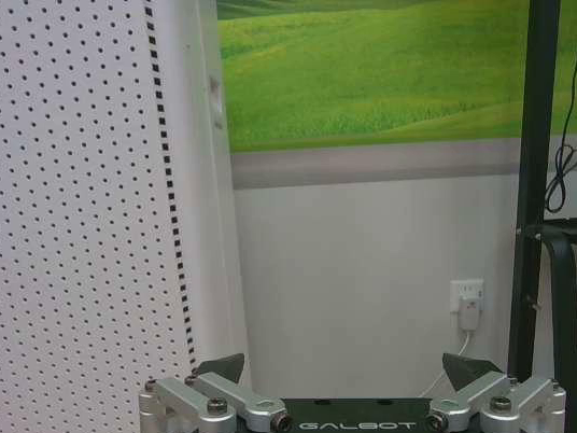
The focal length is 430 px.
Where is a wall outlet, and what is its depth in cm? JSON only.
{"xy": [469, 288], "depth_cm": 106.2}
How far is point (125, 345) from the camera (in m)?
0.522
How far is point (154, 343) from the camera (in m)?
0.523
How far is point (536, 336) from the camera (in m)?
1.104
